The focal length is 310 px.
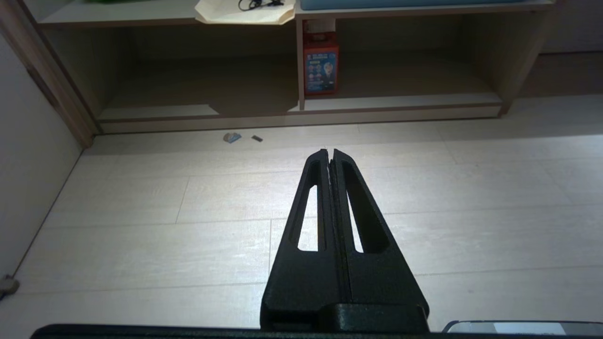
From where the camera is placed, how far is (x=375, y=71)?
1.361 m

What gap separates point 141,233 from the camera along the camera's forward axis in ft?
2.887

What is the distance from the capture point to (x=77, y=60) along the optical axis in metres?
1.064

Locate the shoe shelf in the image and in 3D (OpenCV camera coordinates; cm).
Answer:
(400, 101), at (37.7, -27.5, 120.1)

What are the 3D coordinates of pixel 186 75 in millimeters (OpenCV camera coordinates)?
(-528, -434, 1371)

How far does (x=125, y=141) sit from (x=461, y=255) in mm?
1211

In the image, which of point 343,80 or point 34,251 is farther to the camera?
point 343,80

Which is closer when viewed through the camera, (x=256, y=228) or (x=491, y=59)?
(x=256, y=228)

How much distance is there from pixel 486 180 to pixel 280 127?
753 mm

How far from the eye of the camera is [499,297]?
2.412ft

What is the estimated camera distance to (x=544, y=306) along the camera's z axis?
2.359 feet

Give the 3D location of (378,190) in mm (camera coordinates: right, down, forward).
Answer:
(238, 59, 978)

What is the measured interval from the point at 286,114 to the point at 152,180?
1.730 feet

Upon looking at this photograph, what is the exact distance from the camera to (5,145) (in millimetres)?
820

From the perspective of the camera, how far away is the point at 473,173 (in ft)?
3.374

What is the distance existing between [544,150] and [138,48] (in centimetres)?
177.1

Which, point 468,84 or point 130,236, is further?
point 468,84

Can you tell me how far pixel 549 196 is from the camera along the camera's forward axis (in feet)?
3.123
